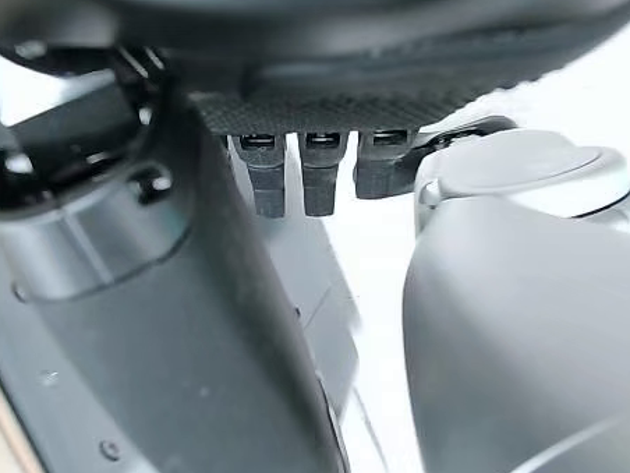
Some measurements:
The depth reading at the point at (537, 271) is 4.1 inches.
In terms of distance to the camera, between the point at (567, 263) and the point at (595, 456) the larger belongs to the point at (567, 263).
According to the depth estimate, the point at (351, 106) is 3.1 inches from the camera.
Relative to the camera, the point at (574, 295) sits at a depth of 3.7 inches.
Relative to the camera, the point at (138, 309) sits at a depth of 2.4 inches.
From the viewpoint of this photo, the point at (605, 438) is 2.6 inches away.
